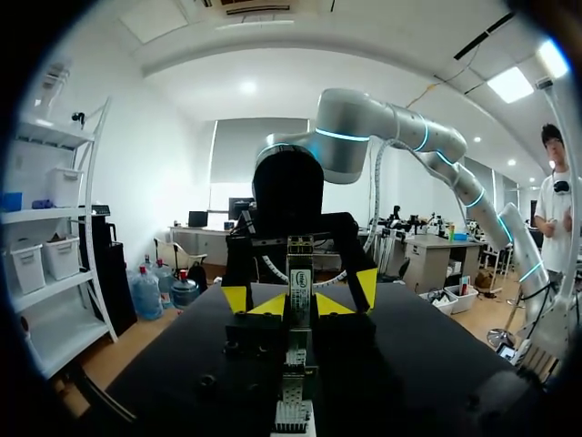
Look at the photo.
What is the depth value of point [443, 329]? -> 0.307 metres
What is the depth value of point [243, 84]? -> 1.838 metres
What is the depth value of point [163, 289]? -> 1.431 metres
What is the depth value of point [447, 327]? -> 0.308 metres
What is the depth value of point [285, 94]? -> 2.118 metres
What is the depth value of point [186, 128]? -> 2.443 metres
